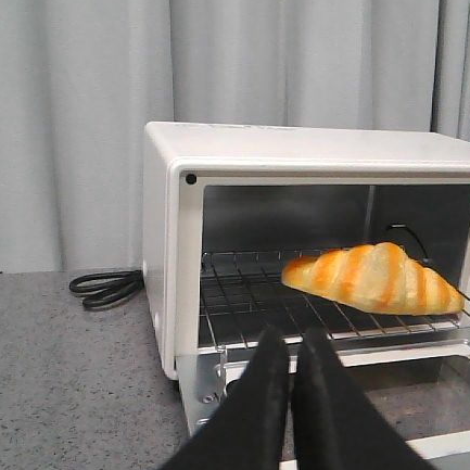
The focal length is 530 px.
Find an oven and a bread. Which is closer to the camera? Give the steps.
Oven: at (244, 200), depth: about 59.5 cm
Bread: at (372, 278), depth: about 44.0 cm
Depths: 44.0 < 59.5
Closer to the camera: bread
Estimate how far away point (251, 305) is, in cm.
56.0
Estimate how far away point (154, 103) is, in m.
0.642
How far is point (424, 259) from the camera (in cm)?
57.9
